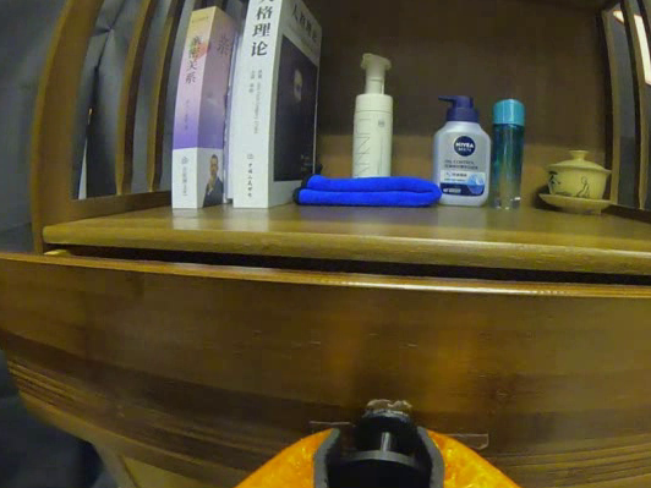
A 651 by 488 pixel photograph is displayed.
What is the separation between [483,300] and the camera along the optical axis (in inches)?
5.43

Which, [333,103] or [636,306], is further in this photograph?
[333,103]

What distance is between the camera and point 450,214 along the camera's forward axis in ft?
1.021

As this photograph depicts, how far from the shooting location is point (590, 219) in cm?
32.8

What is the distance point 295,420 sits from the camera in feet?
0.541

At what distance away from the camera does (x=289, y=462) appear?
0.115 m

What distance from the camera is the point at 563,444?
0.138 metres

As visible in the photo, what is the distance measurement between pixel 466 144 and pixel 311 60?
0.724 ft

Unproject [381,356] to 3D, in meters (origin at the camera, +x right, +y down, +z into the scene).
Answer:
(0.021, 0.051, 0.151)

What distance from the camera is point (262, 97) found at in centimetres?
34.0

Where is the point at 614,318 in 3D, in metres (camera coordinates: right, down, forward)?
(0.113, 0.032, 0.126)

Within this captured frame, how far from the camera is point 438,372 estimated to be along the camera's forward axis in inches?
5.78

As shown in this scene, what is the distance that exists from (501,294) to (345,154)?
1.436 feet

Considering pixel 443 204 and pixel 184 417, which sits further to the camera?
pixel 443 204

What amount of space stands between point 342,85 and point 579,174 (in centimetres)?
33.8

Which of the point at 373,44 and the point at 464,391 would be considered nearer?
the point at 464,391

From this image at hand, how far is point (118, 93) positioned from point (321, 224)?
771 mm

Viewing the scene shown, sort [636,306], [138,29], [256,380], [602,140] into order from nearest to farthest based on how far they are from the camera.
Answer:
[636,306], [256,380], [138,29], [602,140]

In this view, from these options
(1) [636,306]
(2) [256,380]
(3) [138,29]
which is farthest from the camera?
(3) [138,29]

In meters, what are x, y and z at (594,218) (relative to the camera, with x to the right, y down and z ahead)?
(0.270, -0.036, 0.342)

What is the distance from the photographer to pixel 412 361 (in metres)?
0.148

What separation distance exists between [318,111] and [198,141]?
23.0cm

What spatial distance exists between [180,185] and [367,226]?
0.221m
